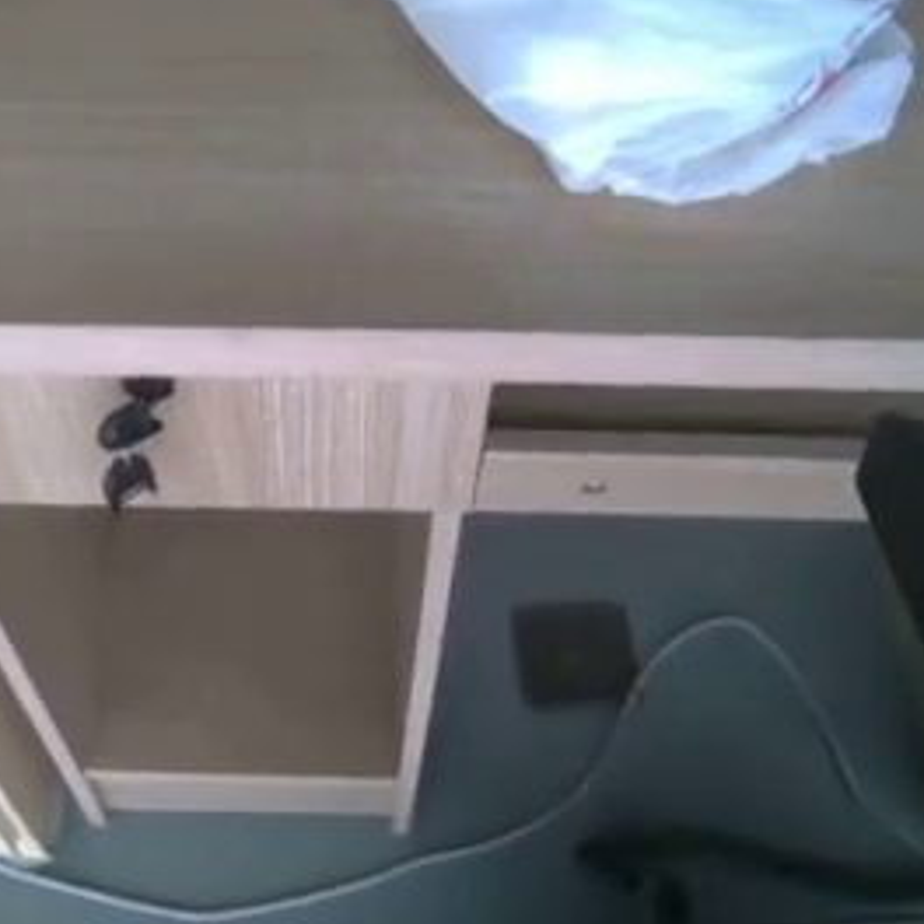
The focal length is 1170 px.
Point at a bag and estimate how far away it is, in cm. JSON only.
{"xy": [694, 75], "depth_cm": 43.0}
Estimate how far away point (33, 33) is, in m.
0.527
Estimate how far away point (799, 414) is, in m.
0.525
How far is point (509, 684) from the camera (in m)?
1.109
